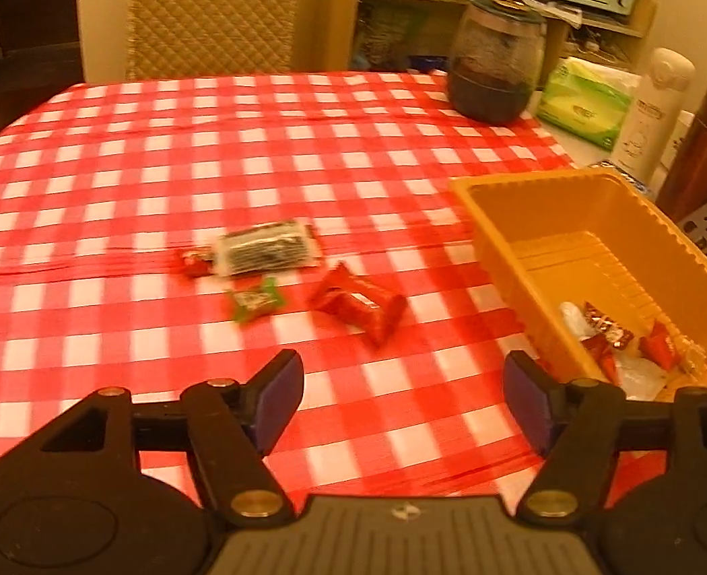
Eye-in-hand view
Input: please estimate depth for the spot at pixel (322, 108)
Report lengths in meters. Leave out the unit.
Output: 0.611
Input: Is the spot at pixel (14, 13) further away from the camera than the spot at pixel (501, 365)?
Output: yes
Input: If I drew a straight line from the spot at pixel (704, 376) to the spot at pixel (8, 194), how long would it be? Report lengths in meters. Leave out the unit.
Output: 0.695
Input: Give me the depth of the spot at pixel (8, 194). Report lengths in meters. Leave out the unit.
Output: 0.429
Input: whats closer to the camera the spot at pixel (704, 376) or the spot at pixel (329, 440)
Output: spot at pixel (329, 440)
